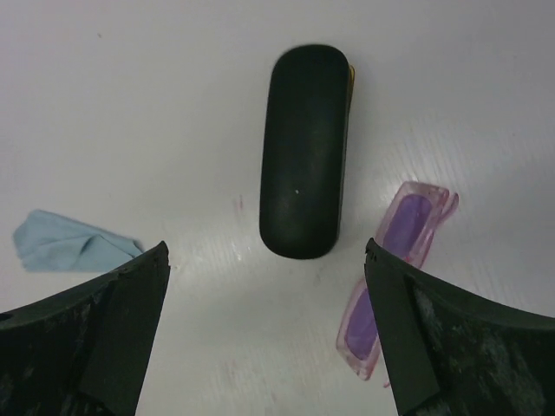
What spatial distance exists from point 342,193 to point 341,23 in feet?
0.461

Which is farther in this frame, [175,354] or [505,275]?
[175,354]

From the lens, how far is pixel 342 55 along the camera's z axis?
0.239m

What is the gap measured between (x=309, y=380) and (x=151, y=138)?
10.03 inches

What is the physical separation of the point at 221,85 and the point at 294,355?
0.239 metres

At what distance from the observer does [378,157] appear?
0.263m

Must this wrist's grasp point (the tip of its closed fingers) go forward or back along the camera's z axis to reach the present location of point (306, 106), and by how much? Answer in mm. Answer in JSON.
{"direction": "forward", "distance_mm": 89}

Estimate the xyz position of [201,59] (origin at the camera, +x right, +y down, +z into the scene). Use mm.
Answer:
(-71, -136, 305)

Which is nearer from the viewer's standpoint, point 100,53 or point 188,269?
point 188,269

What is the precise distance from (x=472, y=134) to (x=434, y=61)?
2.46 inches

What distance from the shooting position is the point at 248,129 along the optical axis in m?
0.292

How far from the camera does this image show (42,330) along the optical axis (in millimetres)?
70

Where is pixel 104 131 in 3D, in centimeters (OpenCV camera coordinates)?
(-17.3, -7.8, 33.3)

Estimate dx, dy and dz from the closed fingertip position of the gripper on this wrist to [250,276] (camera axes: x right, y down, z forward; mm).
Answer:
(-19, 37, 141)

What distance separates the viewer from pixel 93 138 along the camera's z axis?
1.106 feet

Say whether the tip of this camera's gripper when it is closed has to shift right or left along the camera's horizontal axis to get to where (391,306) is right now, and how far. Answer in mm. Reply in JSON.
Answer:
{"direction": "right", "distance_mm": 44}

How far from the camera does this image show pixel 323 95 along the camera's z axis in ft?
0.775

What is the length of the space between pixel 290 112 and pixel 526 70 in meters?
0.168

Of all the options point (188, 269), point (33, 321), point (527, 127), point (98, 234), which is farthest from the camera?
point (98, 234)

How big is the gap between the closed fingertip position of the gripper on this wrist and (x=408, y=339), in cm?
6.9

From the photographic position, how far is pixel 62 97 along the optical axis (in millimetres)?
349

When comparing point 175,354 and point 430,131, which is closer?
point 430,131

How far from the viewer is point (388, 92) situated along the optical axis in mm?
261

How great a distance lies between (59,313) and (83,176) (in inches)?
11.95

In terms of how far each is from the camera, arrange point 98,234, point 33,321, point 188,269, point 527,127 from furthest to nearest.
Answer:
point 98,234 > point 188,269 > point 527,127 > point 33,321

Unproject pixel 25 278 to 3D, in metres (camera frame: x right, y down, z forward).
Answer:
(-0.271, 0.073, 0.359)

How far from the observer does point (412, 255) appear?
0.229m
